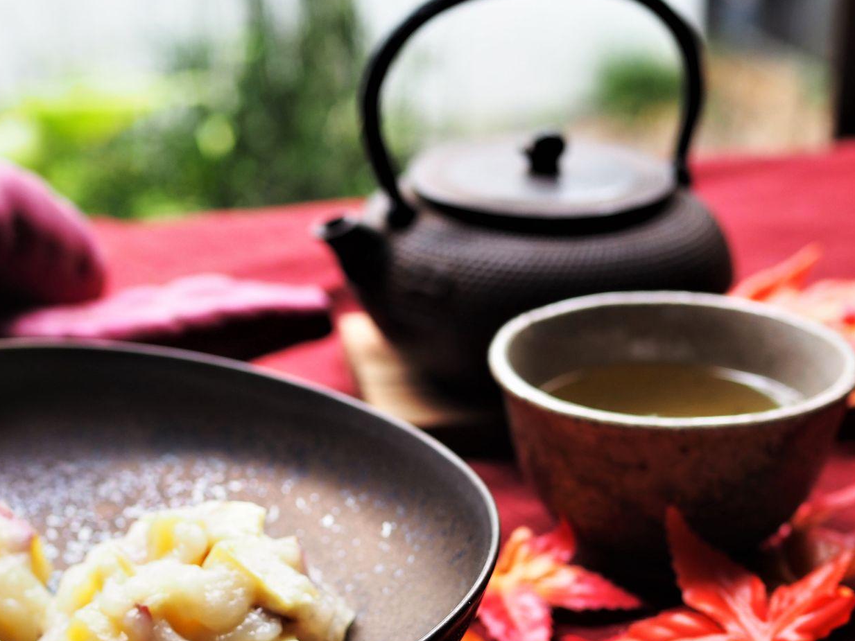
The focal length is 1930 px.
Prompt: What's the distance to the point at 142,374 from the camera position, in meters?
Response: 0.528 meters

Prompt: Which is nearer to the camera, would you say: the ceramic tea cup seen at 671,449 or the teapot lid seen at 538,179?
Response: the ceramic tea cup

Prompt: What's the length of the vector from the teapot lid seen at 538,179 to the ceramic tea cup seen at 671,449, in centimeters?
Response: 13.6 centimeters

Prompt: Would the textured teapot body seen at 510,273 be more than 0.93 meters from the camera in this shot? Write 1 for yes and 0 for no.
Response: 0

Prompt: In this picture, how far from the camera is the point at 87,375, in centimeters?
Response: 53.3 centimeters

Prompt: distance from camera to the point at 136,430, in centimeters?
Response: 52.4 centimeters

